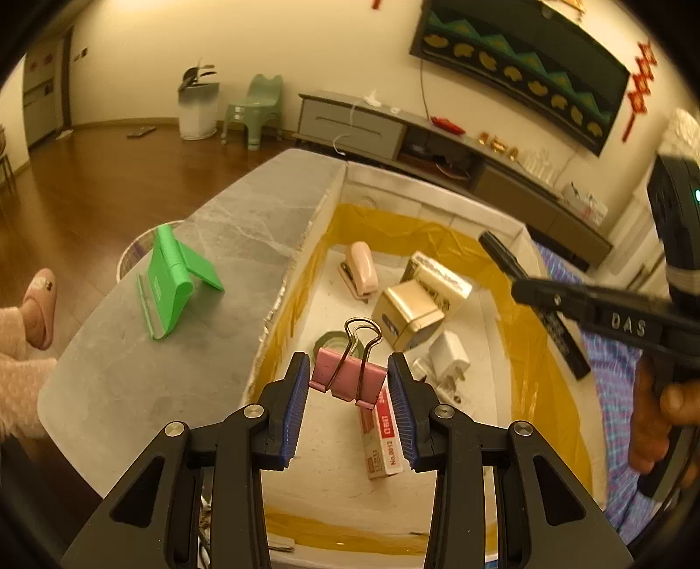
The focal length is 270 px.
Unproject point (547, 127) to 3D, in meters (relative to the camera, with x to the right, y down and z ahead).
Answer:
(1.325, -1.069, 1.150)

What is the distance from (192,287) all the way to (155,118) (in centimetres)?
298.6

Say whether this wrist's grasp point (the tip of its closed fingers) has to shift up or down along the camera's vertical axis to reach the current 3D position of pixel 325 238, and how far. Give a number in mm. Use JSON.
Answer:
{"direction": "up", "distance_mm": 85}

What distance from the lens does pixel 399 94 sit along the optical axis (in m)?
1.367

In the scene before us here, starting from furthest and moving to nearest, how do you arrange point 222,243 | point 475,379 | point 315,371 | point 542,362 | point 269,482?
1. point 222,243
2. point 475,379
3. point 542,362
4. point 269,482
5. point 315,371

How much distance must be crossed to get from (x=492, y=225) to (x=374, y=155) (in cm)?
134.1

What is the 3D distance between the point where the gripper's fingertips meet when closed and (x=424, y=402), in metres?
0.055

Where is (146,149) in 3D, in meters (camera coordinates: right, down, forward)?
(-1.560, -1.109, 1.468)

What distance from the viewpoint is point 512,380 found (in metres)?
0.227

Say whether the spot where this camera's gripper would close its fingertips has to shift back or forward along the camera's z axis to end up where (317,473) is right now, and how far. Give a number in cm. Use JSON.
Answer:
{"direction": "forward", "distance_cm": 3.9}

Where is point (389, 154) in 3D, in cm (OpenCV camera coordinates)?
(24.9, -77.7, 139.5)

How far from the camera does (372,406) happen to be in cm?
11.4

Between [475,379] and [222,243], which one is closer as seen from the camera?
[475,379]

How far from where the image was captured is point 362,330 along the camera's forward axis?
0.269 m

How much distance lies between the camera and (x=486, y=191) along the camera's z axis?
4.321 ft

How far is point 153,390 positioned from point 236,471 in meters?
0.190

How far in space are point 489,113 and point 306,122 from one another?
1164 millimetres

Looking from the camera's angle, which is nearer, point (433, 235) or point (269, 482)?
point (269, 482)

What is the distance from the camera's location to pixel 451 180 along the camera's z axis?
1.406 meters

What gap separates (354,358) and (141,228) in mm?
1269

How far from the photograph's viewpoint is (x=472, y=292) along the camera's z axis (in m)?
0.344

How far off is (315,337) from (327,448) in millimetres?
105

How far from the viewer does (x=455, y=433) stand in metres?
0.065

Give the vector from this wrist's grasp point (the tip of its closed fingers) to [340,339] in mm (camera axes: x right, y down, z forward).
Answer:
(-5, 11, 123)

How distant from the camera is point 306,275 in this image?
201mm

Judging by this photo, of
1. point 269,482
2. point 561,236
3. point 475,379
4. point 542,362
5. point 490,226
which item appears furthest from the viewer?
point 561,236

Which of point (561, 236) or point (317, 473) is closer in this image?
point (317, 473)
